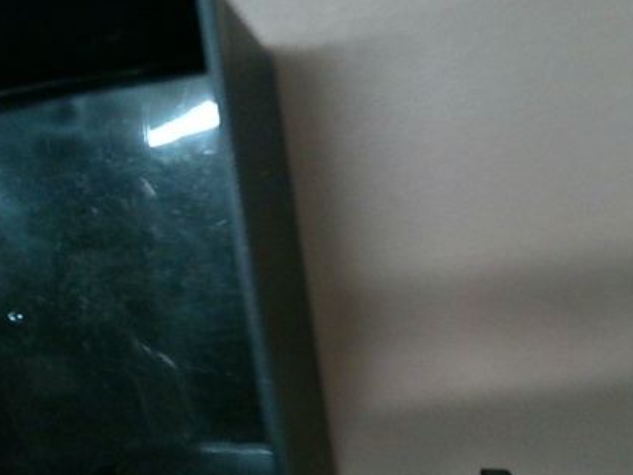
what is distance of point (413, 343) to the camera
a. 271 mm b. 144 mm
a. 271 mm

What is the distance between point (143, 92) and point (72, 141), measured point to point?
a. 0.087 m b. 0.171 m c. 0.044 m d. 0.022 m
c. 0.044 m

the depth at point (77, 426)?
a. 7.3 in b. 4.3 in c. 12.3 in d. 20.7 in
c. 12.3 in

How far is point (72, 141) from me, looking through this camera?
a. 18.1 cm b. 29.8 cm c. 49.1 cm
b. 29.8 cm

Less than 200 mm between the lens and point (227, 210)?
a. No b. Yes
a. No

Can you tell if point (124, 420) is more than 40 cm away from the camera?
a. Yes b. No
b. No

